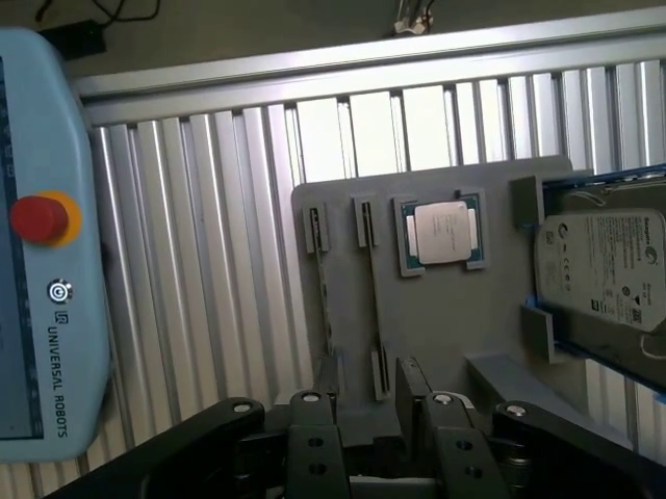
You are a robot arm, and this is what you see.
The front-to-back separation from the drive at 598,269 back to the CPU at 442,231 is 0.063 meters.
